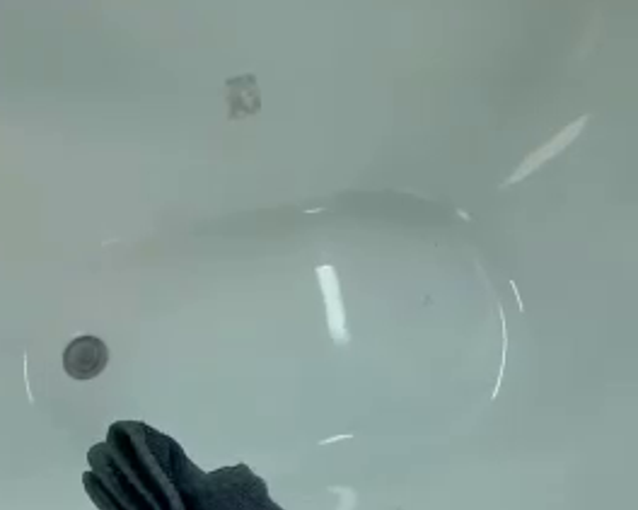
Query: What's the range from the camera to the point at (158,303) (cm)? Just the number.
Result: 51.0
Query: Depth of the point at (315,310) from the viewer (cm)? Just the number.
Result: 56.1
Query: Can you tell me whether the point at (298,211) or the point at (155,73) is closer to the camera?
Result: point at (155,73)
